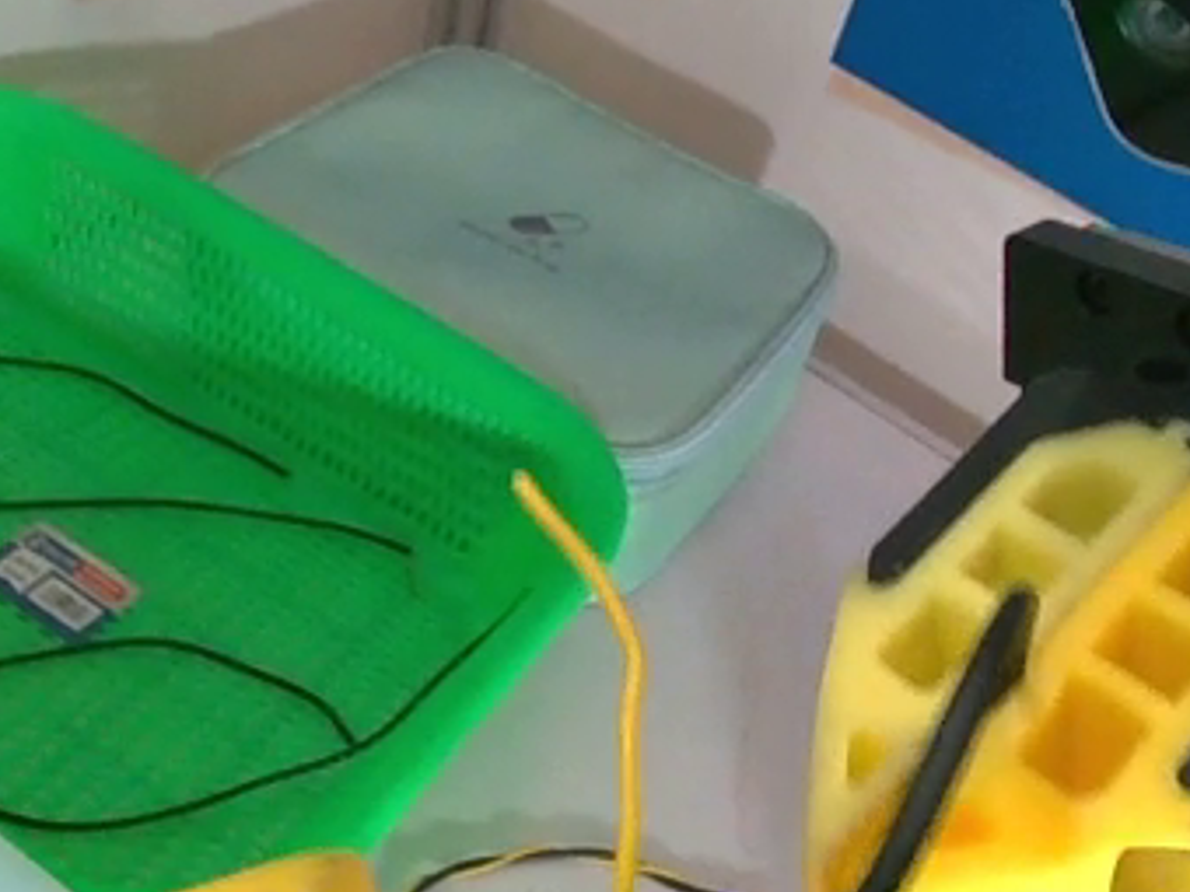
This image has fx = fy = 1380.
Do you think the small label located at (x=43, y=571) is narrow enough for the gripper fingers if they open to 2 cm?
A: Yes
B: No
B
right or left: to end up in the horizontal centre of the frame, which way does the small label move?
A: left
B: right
B
